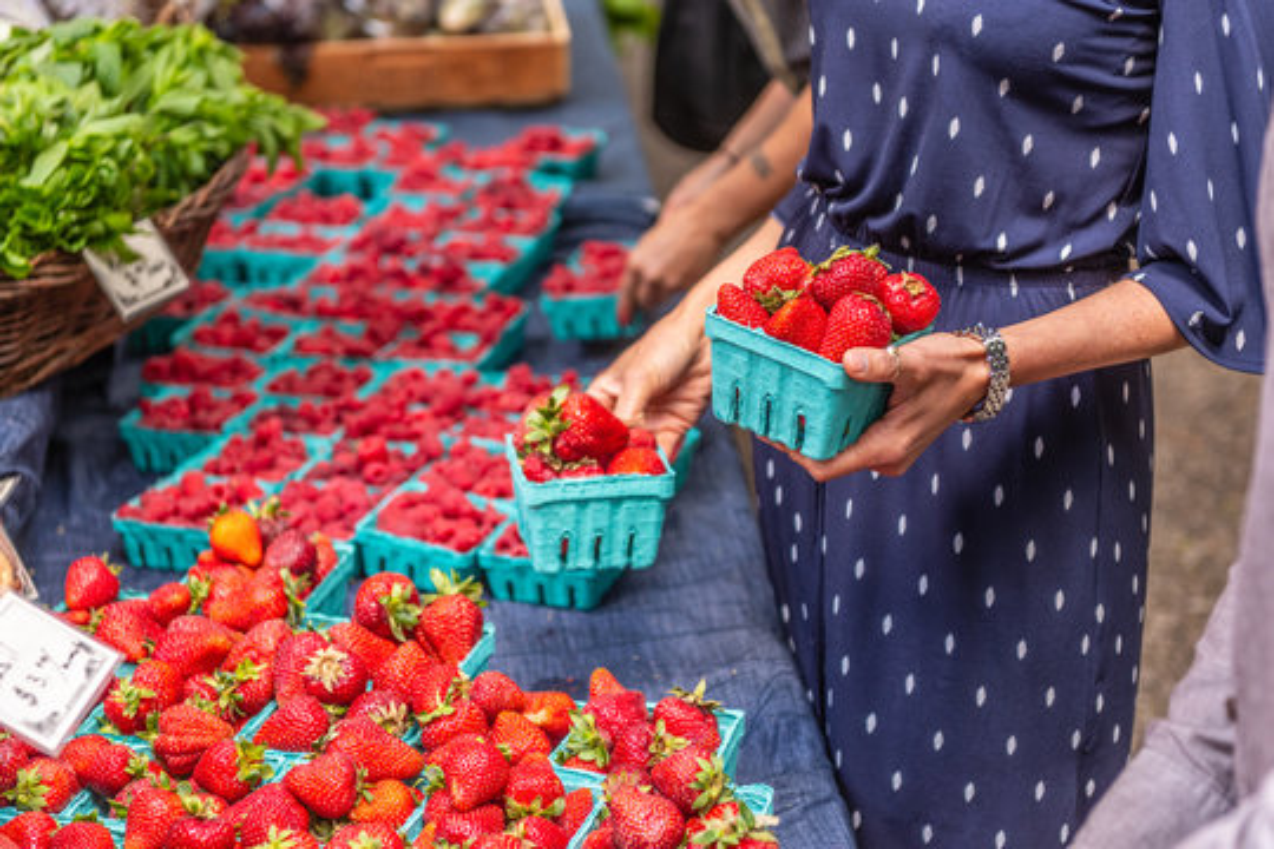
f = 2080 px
Between the red strawberry at <451, 616> and the white price tag at <140, 274>, the one more in the foreground is the red strawberry.
The red strawberry at <451, 616> is approximately 0.04 m in width.
At its longest, the red strawberry at <451, 616> measures roughly 0.05 m.
From the lens, the teal berry basket at <789, 390> is about 1.19 m away.
